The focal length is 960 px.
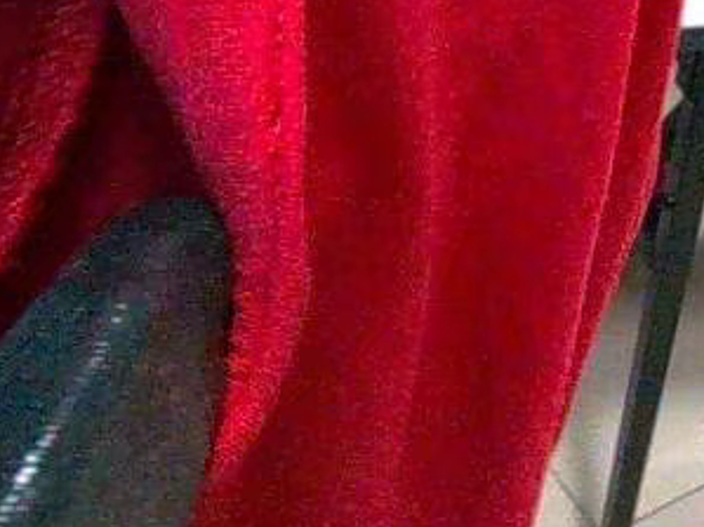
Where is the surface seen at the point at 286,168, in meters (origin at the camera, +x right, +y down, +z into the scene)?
(-0.006, -0.009, 0.089)

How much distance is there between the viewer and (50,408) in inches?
2.66

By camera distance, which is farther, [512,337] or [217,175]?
[512,337]

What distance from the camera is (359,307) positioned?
111 millimetres

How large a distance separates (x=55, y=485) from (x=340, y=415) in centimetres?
5.4

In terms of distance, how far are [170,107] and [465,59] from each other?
3.8 centimetres

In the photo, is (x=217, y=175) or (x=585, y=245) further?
(x=585, y=245)

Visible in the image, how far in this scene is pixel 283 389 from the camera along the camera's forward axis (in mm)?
110

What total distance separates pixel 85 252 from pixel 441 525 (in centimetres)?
7.1

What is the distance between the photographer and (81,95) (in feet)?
0.312

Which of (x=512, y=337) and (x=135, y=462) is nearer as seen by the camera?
(x=135, y=462)

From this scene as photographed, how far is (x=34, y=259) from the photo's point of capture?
0.336 feet

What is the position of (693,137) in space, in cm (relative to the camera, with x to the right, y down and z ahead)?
(23.0, -8.5, 62.2)

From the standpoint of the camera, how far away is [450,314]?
124 mm

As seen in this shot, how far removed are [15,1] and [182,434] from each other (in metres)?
0.043

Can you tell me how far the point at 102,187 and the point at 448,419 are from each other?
5.6 centimetres

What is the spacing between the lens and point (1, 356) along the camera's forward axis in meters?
0.073

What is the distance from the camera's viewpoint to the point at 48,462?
2.55 inches

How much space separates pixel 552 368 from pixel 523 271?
0.047ft

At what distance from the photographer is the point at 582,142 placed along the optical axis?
0.118 m

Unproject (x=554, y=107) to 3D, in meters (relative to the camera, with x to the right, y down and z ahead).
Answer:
(0.025, -0.020, 0.116)
